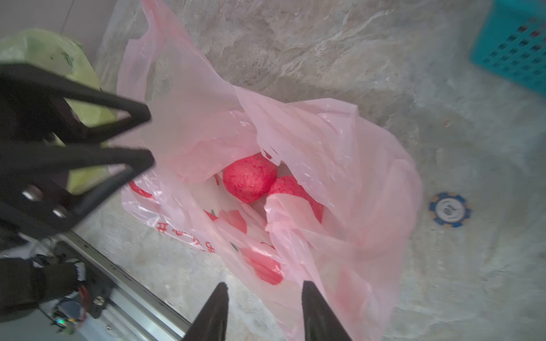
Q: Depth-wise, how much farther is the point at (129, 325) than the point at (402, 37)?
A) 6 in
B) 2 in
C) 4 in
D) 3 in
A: D
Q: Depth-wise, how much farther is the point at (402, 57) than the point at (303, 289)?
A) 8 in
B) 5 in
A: A
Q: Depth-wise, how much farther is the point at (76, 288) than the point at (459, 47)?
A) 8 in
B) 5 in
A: B
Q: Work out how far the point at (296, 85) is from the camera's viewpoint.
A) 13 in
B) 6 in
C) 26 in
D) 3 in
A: A
